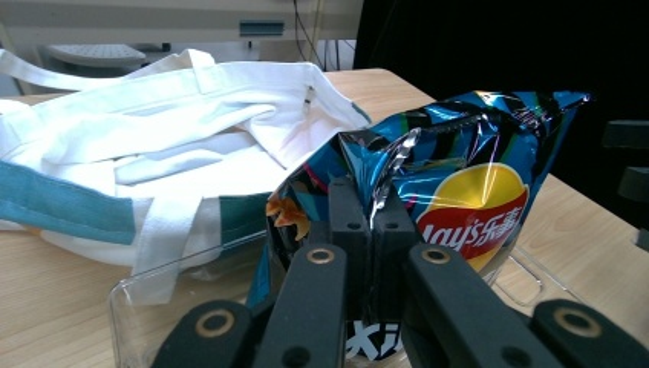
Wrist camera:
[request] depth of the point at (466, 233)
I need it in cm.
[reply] 13.7
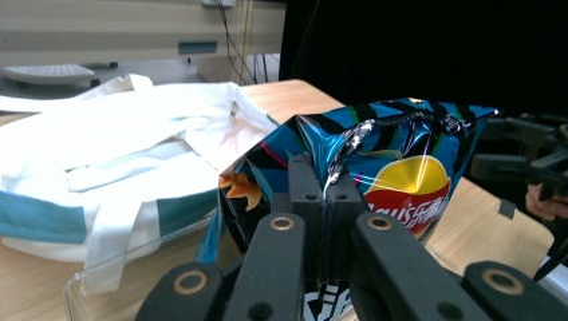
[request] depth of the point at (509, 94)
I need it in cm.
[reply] 101.9
